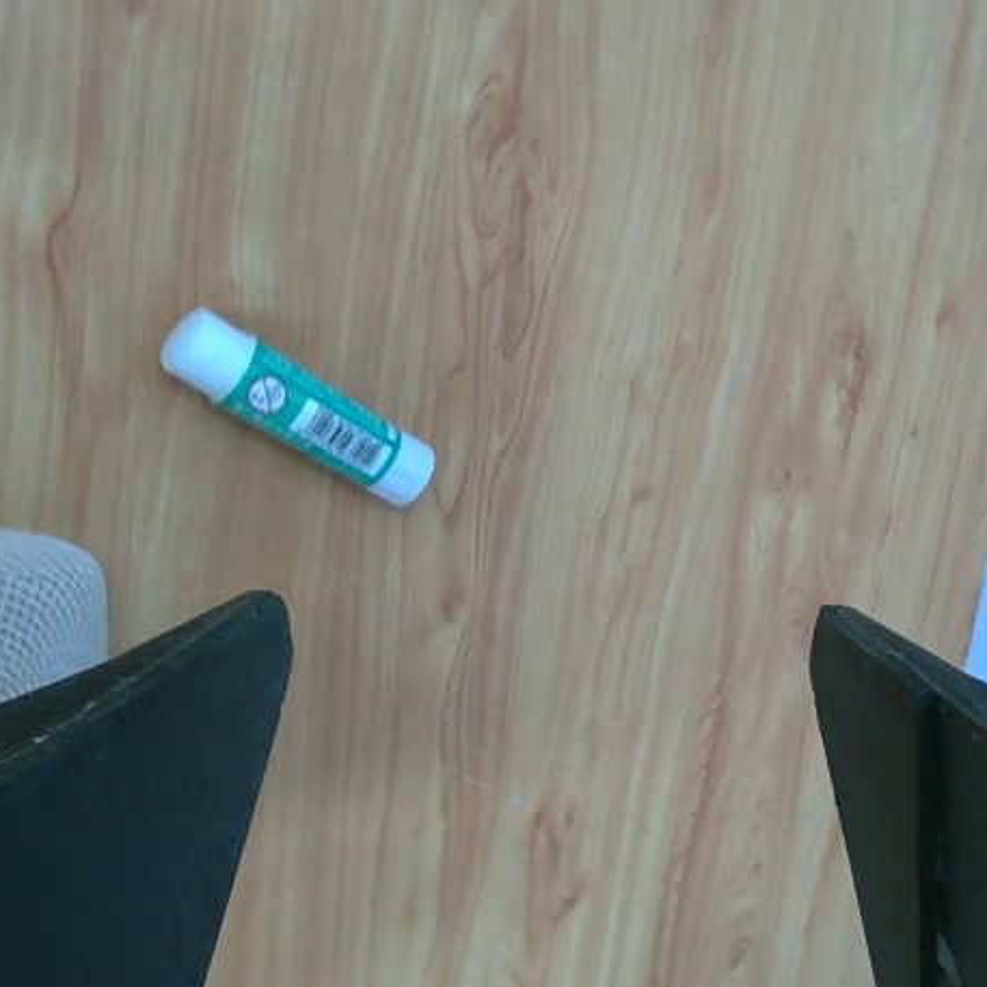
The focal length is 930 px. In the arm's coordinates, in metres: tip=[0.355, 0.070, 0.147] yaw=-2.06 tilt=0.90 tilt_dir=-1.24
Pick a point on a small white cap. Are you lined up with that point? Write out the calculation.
Small white cap: pixel (206, 355)
Where the gripper would land, going straight down: (242, 482)
Gap right in the image ≈ -0.010 m
Gap up in the image ≈ 0.036 m
Image right, in the arm's axes = (cos(yaw), sin(yaw)) = (cos(-2.06), sin(-2.06)) = (-0.470, -0.883)
Image up, in the arm's axes = (-sin(yaw), cos(yaw)) = (0.883, -0.470)
Move = gap right · image right + gap up · image up = -0.010 · (-0.470, -0.883) + 0.036 · (0.883, -0.470) = (0.036, -0.008) m
Target = tip + move = (0.355, 0.070) + (0.036, -0.008) = (0.391, 0.062) m
Length of the move = √(0.036² + (-0.008)²) = 0.037 m
Lined up (within 0.02 m)? 0.037 ≥ 0.02, so no
